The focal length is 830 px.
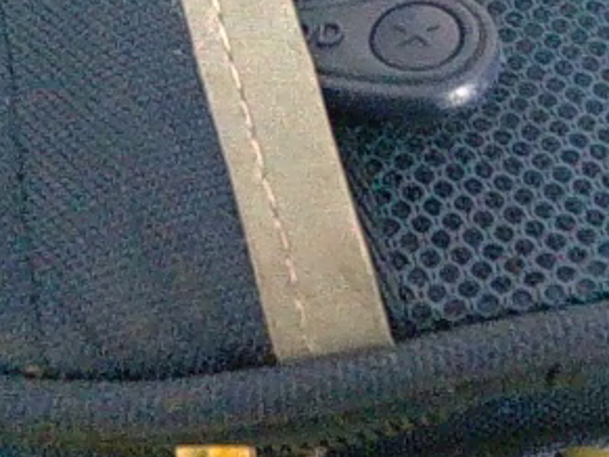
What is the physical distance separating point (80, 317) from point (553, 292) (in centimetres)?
4.2

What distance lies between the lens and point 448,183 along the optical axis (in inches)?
2.97

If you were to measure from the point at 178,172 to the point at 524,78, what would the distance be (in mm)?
34

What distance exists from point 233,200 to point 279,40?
0.016 metres

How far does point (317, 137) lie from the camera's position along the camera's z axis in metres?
0.074

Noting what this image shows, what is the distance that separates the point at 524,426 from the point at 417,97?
4.3cm

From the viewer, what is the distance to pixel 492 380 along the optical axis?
70 millimetres

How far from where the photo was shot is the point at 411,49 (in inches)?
2.99

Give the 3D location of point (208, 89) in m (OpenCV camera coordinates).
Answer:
(-0.009, -0.013, 0.077)

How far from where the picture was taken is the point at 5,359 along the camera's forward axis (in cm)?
7.4

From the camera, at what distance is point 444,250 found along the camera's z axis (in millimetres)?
74

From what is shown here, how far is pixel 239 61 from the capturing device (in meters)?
0.077

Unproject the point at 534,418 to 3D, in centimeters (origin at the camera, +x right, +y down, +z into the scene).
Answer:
(2.6, 2.2, 9.3)

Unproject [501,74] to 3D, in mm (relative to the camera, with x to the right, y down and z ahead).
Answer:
(20, -15, 80)

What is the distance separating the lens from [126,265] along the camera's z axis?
7.4 centimetres

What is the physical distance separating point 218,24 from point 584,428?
6.3 cm

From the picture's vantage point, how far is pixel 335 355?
71 millimetres
